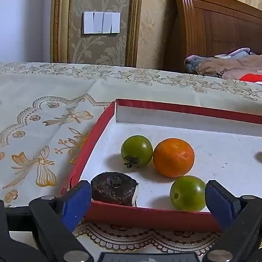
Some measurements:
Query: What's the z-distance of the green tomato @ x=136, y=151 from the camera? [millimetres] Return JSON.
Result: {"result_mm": 249}
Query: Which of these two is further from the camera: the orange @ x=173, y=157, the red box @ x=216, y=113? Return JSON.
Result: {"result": "red box"}
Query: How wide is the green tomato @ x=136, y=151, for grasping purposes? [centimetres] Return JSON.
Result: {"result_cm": 3.4}
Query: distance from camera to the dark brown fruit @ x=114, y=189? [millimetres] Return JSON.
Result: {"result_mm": 196}
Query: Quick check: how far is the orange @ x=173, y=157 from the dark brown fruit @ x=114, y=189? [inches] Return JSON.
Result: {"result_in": 2.8}
